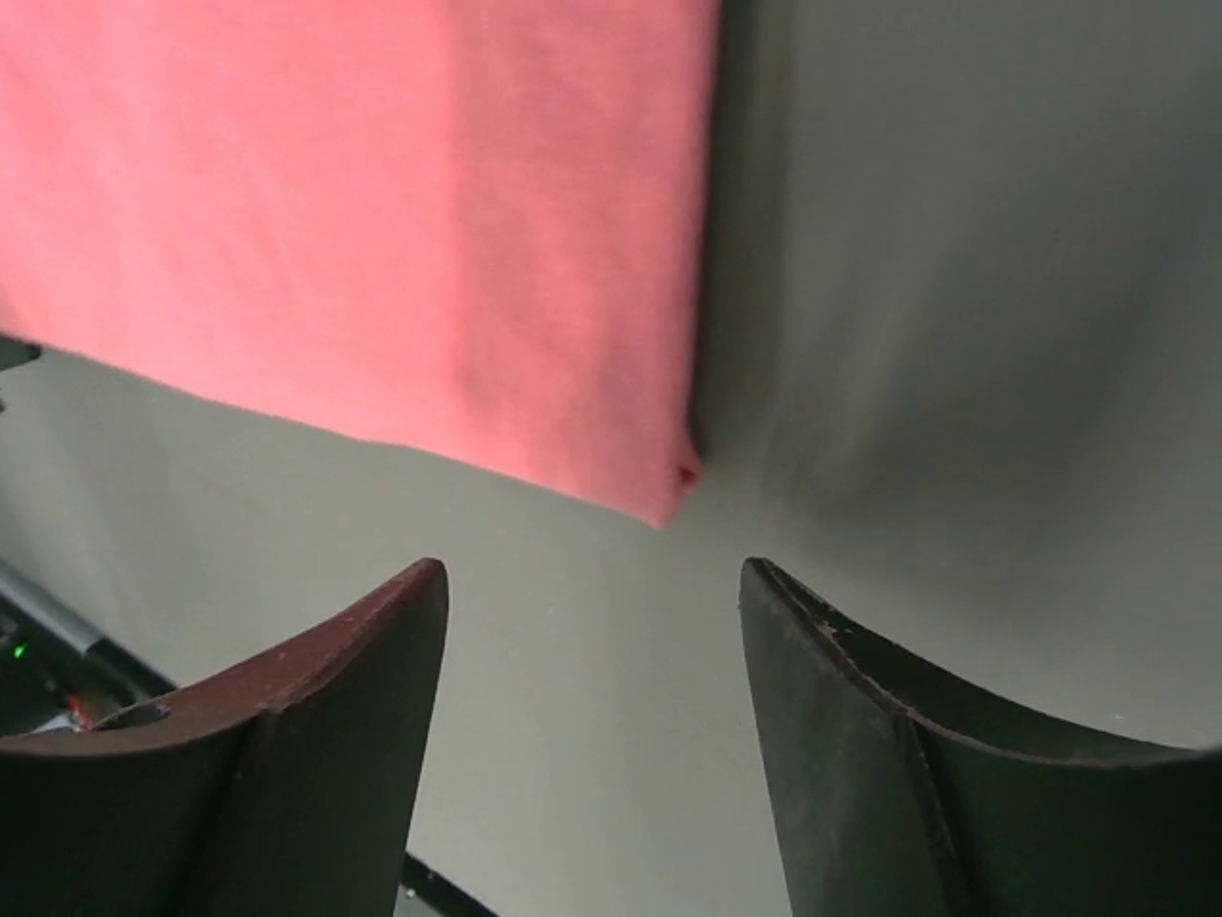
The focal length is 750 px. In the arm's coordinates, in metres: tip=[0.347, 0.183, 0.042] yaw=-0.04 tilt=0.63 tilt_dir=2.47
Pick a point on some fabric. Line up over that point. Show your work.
Fabric: pixel (388, 220)
Where the gripper would land: (656, 501)
Error right in the picture ≈ -0.050 m
Error up in the picture ≈ 0.060 m
Picture right, in the arm's axes = (cos(yaw), sin(yaw)) = (cos(-0.04), sin(-0.04)) = (0.999, -0.040)
Picture up, in the arm's axes = (-sin(yaw), cos(yaw)) = (0.040, 0.999)
Move = error right × picture right + error up × picture up = -0.050 × (0.999, -0.040) + 0.060 × (0.040, 0.999) = (-0.048, 0.062) m
Goal = tip + move = (0.347, 0.183) + (-0.048, 0.062) = (0.299, 0.245) m
Distance to move = √((-0.048)² + 0.062²) = 0.078 m
Lined up before moving (within 0.02 m)? 0.078 ≥ 0.02, so no
